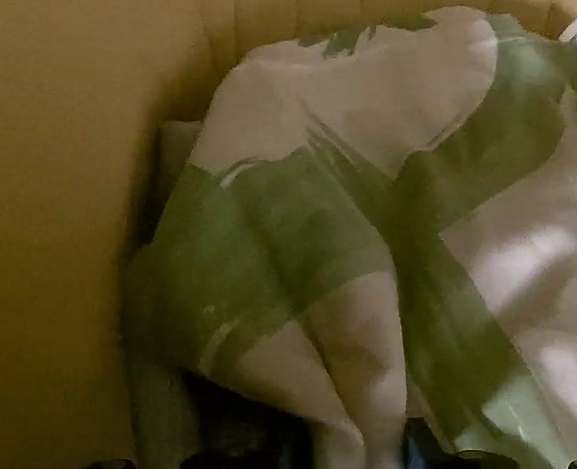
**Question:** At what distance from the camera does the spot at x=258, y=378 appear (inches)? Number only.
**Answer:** 4.6

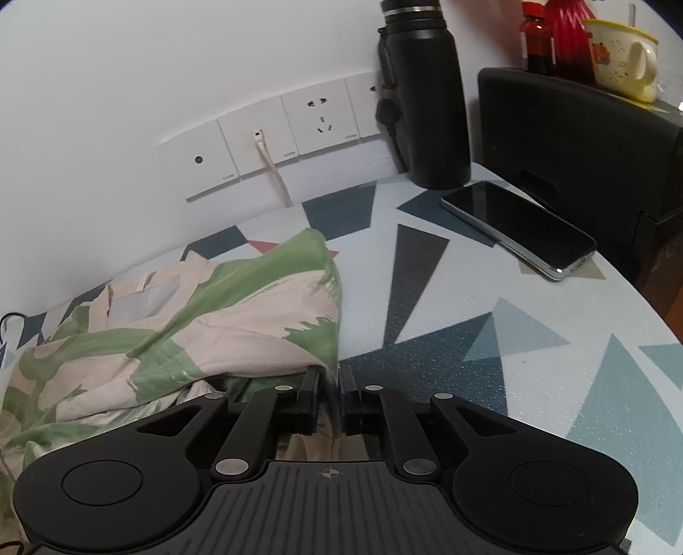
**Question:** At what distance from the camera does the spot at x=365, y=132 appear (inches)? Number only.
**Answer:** 15.5

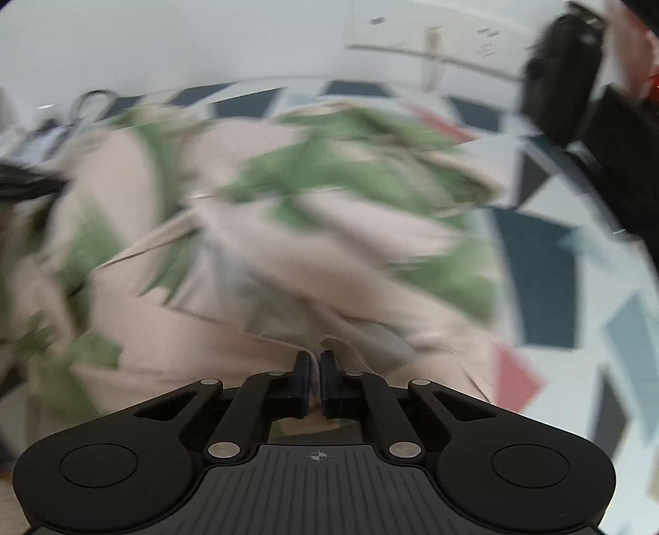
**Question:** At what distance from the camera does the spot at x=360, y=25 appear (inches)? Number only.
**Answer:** 13.1

